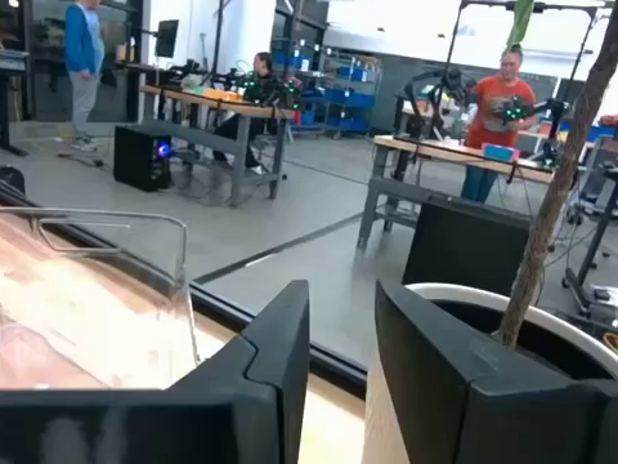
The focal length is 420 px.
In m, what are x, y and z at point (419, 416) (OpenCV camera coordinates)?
(0.020, 0.034, 0.077)

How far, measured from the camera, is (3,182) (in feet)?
2.117

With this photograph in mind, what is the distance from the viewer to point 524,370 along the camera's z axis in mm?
61

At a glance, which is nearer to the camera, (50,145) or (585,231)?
(585,231)

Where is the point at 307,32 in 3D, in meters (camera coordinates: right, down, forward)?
(-0.021, -2.239, 4.699)

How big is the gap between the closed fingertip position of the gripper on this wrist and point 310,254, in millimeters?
2696

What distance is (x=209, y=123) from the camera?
13.342ft

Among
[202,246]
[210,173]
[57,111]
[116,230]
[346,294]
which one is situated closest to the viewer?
[116,230]

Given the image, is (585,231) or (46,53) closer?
(585,231)

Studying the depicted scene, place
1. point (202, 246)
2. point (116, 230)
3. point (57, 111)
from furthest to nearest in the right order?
point (57, 111)
point (202, 246)
point (116, 230)

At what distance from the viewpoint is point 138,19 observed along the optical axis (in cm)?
459.8

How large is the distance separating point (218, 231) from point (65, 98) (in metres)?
3.039

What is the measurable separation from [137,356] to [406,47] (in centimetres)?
469.8

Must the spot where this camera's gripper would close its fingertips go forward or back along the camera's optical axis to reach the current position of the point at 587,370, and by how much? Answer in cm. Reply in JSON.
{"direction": "forward", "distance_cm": 8.9}

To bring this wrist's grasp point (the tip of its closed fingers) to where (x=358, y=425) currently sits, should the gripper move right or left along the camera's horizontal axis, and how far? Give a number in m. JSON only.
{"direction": "right", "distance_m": 0.027}

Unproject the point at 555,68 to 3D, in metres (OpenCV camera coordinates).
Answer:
(2.270, -1.498, 3.810)

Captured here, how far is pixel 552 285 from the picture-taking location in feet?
8.929

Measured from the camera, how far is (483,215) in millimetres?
1898

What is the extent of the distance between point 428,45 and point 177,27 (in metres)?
2.555

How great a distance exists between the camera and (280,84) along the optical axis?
3.404 meters

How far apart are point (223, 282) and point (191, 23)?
343.2cm

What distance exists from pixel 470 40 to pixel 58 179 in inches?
148.95

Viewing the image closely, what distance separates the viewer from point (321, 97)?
4924 millimetres

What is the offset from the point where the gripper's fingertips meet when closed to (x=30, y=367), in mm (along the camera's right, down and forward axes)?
(-223, 85, 208)

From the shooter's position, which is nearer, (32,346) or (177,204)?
(32,346)

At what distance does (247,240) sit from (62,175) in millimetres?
1912

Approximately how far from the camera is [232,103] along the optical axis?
3208 mm
